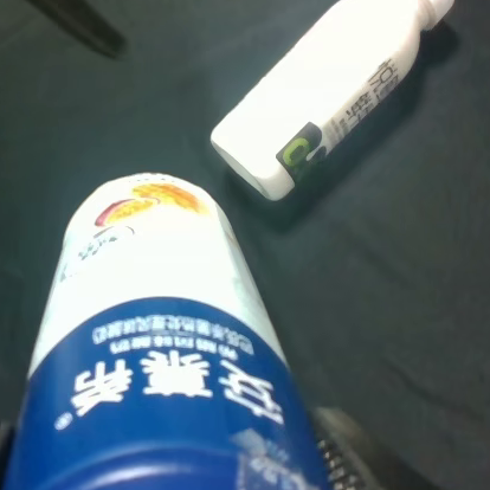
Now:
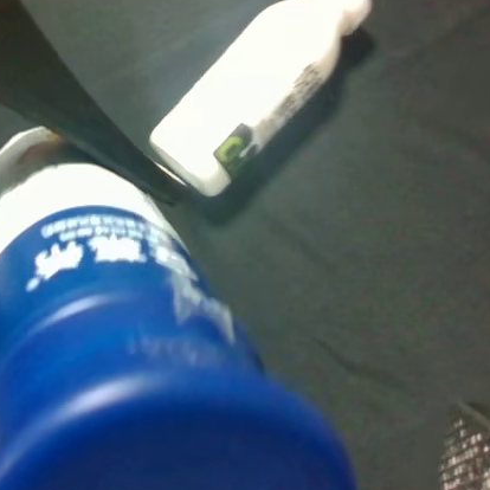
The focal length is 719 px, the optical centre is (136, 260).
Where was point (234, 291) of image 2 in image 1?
[295, 303]
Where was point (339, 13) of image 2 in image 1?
[417, 4]
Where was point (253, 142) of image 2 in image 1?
[321, 144]
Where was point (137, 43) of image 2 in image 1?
[201, 37]
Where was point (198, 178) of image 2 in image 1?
[259, 180]
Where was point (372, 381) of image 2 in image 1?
[444, 408]
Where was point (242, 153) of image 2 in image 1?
[308, 156]
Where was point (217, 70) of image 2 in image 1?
[284, 66]
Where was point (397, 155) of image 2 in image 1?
[481, 161]
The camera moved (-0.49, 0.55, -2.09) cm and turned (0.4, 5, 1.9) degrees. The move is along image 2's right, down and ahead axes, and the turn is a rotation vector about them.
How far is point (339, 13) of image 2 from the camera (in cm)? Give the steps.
Same point in image 1: (417, 4)
Lens distortion: small
Corrected for the turn = (417, 4) rotated by (-0.4, -5, -1.9) degrees = (338, 9)
Parallax in y = 9 - 13 = -4 px, too small to triangulate
Depth by eye ≈ 41.5 cm
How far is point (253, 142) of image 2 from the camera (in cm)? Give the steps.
Same point in image 1: (321, 144)
Lens distortion: small
Corrected for the turn = (321, 144) rotated by (-0.4, -5, -1.9) degrees = (251, 146)
Parallax in y = 146 - 142 = 4 px, too small to triangulate
Depth by eye ≈ 41.6 cm
